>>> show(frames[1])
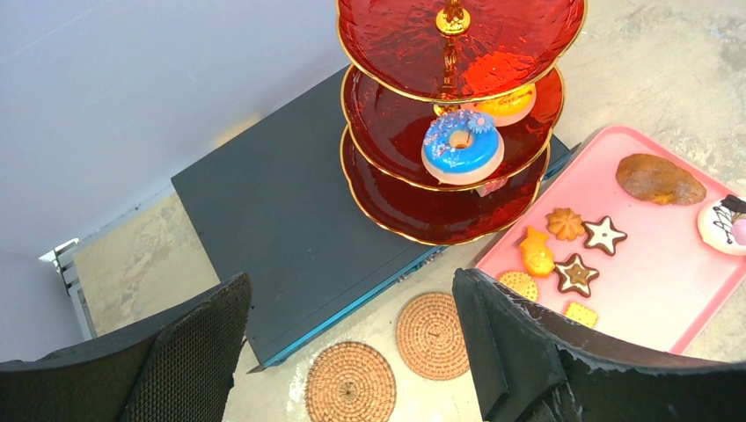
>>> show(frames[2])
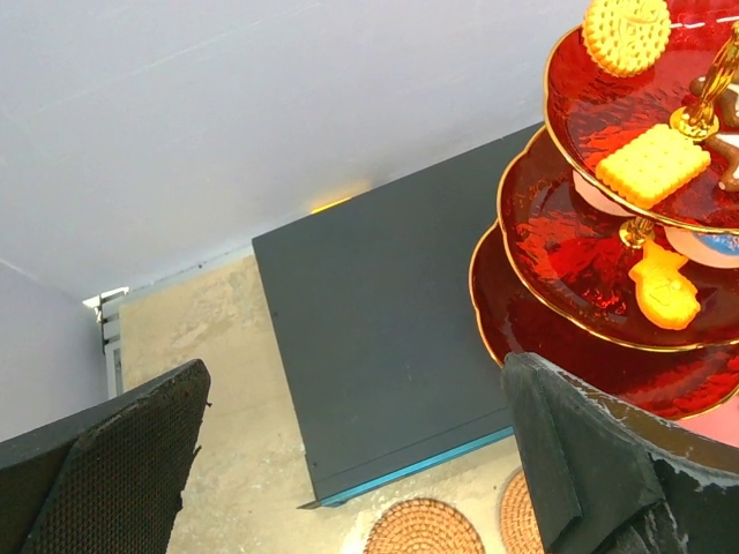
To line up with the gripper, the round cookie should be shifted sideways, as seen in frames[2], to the left.
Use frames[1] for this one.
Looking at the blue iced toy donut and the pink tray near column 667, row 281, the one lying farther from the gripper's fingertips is the pink tray.
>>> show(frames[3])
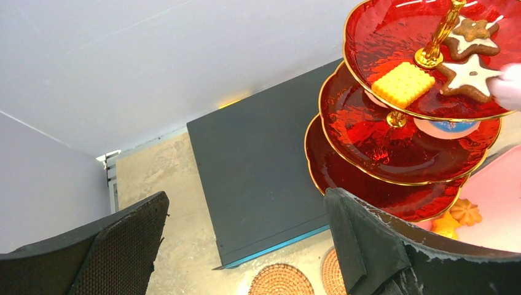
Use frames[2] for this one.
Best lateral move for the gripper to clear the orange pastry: left.
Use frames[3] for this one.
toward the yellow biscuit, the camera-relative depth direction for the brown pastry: closer
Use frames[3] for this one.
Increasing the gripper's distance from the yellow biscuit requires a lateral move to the left.
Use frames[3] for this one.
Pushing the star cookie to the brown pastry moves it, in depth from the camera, farther
